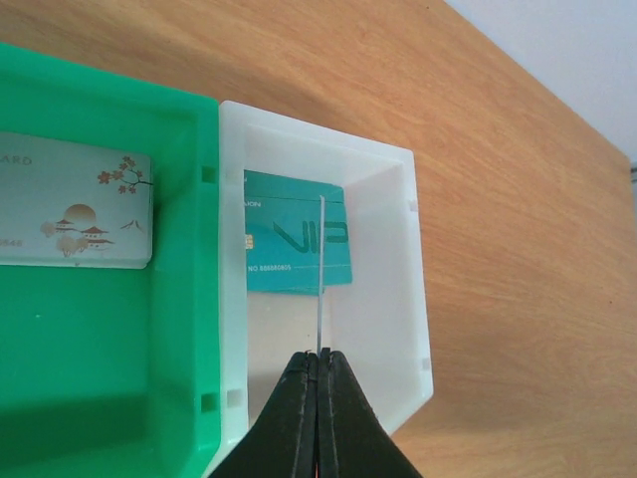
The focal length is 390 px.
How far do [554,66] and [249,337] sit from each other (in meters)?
0.526

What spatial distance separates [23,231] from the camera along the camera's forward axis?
0.537ft

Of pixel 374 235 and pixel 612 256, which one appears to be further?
pixel 612 256

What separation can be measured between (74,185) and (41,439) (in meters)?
0.116

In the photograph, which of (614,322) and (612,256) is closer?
(614,322)

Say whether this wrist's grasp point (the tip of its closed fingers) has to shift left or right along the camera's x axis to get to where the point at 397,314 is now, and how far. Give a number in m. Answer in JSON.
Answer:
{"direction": "right", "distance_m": 0.046}

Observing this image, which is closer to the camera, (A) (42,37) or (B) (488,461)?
(A) (42,37)

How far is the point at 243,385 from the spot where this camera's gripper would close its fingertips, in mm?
69

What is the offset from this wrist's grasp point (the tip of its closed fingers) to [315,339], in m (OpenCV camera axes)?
(-0.001, 0.036, 0.168)

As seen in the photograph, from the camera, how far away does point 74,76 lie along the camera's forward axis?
0.138m

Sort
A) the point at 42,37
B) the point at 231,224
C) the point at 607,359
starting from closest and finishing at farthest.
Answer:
the point at 231,224 → the point at 42,37 → the point at 607,359

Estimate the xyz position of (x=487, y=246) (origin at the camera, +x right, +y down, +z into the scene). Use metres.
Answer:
(0.176, 0.011, 0.397)

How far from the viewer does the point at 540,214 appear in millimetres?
472

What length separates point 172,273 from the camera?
174 mm

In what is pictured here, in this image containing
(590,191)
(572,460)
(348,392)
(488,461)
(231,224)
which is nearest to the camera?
(348,392)

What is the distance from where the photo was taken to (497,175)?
0.430m

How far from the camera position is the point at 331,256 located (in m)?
0.247

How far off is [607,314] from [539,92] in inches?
12.50

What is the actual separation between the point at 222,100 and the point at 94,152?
0.099m

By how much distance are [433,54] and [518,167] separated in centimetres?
17.0

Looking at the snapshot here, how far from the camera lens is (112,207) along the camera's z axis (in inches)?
7.28

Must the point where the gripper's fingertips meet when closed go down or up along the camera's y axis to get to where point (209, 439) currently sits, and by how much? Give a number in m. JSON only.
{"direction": "down", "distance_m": 0.041}

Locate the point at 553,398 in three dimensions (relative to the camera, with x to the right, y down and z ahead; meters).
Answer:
(0.261, 0.178, 0.421)

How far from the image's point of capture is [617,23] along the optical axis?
433 millimetres

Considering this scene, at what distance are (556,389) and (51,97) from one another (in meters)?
0.513

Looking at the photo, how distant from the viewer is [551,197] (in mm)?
494

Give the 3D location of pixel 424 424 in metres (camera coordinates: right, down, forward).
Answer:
(0.087, 0.151, 0.309)
